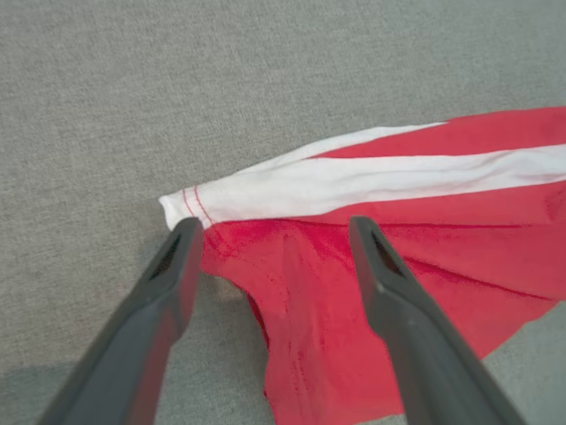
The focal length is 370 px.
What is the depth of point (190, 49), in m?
0.20
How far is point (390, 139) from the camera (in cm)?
20.6
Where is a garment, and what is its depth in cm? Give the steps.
Position in the image: (481, 216)
Edges: (405, 127), (486, 355)
Size in the image = √((486 − 405)² + (355 − 127)²) = 242 px
Actual size ≈ 14.5 cm
Depth = focal length × actual size ÷ size in the image = 370 × 14.5 ÷ 242 = 22.2 cm
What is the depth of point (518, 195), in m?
0.22
